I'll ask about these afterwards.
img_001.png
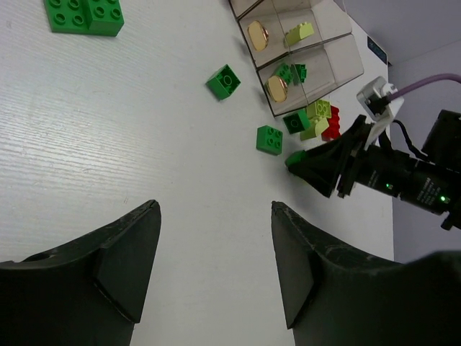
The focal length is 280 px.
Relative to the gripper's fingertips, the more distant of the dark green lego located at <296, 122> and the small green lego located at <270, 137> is the dark green lego.
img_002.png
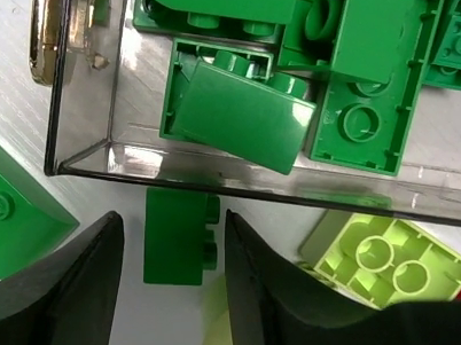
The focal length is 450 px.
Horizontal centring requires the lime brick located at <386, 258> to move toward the left.
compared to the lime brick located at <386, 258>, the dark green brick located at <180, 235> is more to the left in this shot.
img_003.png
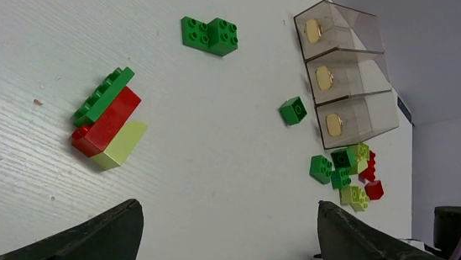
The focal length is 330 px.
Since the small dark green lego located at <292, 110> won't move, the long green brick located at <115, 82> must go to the right in the image to meet it.
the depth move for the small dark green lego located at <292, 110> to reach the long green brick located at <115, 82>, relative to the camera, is closer
